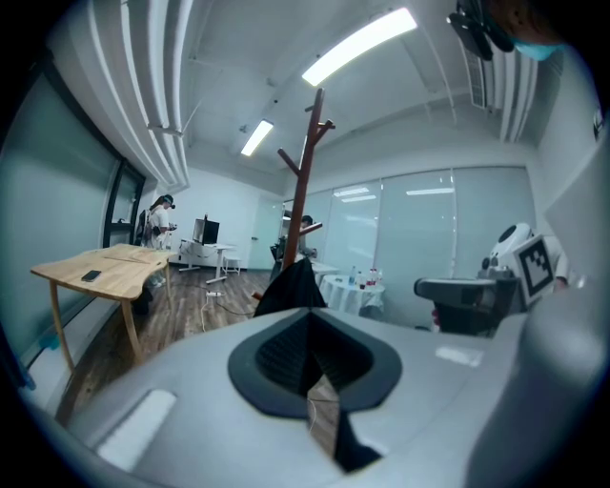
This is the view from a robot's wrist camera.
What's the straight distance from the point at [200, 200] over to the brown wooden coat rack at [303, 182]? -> approx. 159in
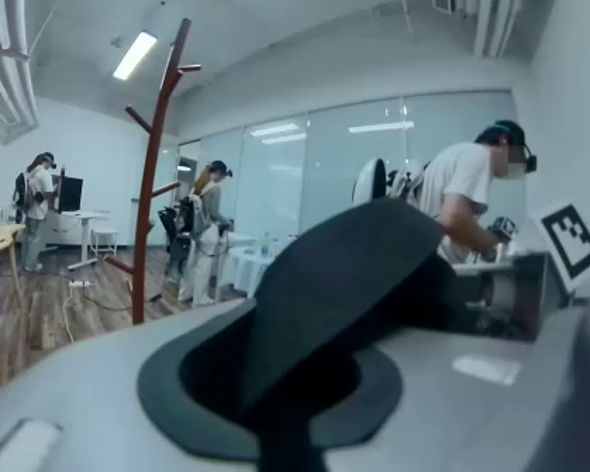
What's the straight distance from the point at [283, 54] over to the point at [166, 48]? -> approx. 74in
